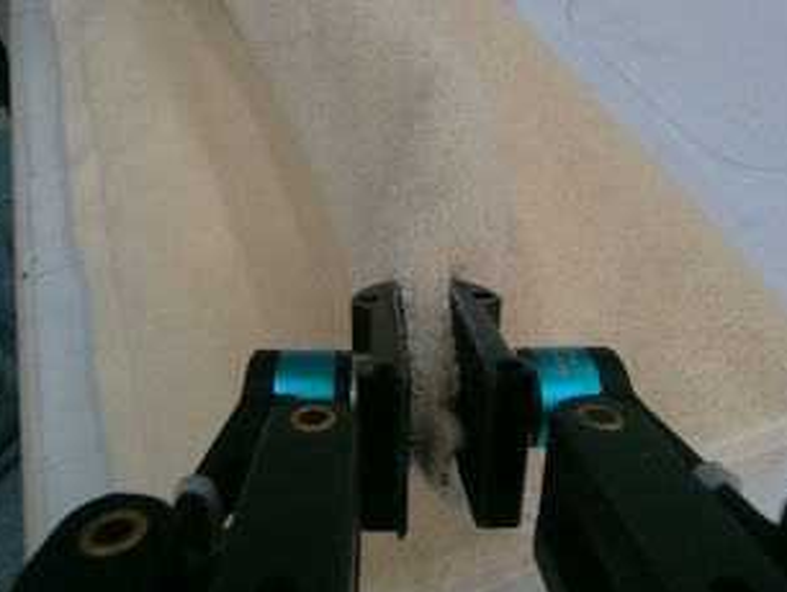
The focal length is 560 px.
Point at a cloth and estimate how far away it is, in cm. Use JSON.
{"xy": [327, 148], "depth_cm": 18.6}
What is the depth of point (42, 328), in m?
0.198
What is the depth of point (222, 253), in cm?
21.2
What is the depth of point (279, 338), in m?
0.191
